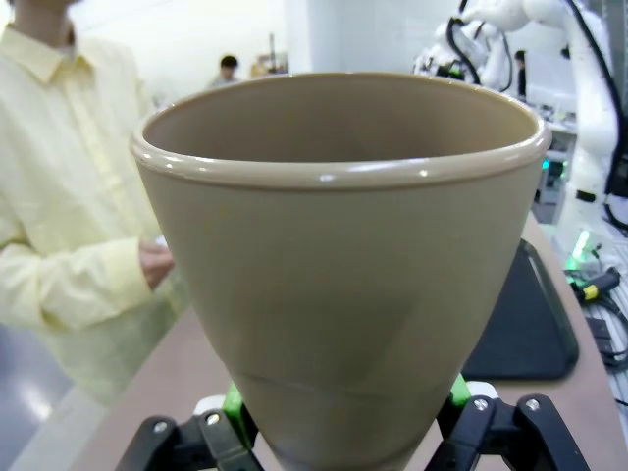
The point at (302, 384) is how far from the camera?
Approximately 2.7 in.

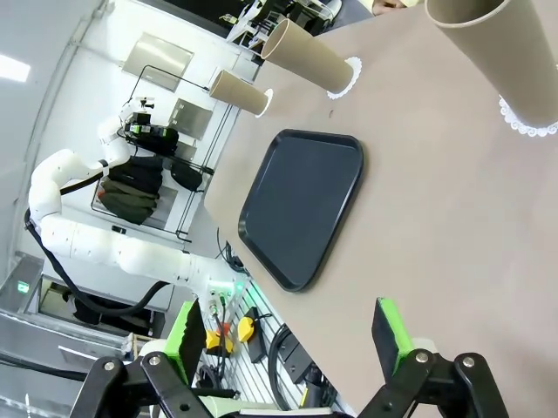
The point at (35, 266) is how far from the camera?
Approximately 139.7 in.

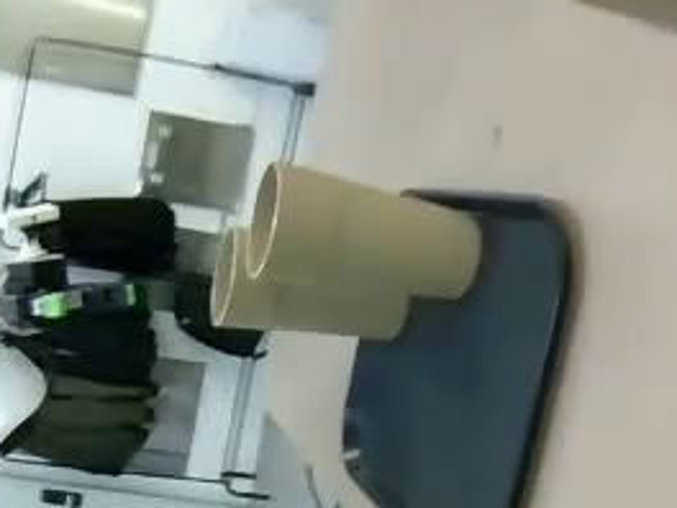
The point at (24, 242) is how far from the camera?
Approximately 42.7 in.

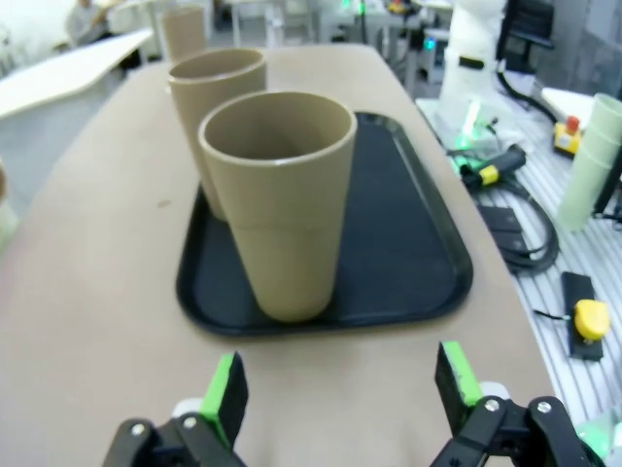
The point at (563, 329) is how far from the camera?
Approximately 15.7 in.

